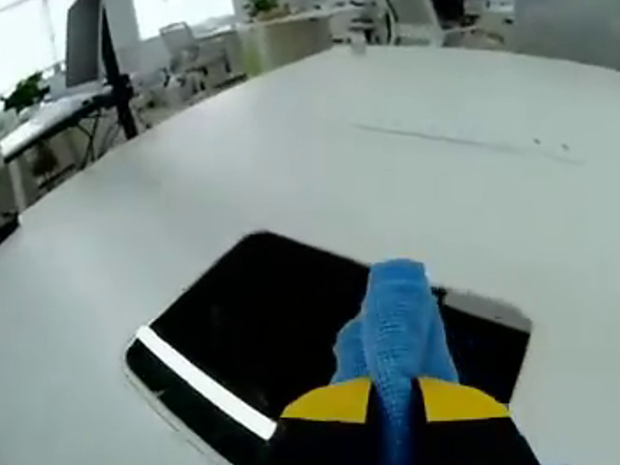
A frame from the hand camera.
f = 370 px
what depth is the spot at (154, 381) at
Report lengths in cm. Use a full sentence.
The distance from the camera to the spot at (154, 381) is 21.0 cm.
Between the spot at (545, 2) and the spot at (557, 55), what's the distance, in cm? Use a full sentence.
The distance separating the spot at (545, 2) and the spot at (557, 55) is roughly 15.4 cm.
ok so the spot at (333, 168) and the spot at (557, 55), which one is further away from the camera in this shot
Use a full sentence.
Given the spot at (333, 168) and the spot at (557, 55), the farther one from the lens is the spot at (557, 55).
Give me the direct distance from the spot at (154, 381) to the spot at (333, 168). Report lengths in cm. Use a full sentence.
The real-world distance between the spot at (154, 381) and the spot at (333, 168) is approximately 27.9 cm.
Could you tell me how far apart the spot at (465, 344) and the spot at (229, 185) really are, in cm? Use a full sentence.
The segment joining the spot at (465, 344) and the spot at (229, 185) has a length of 30.5 cm.
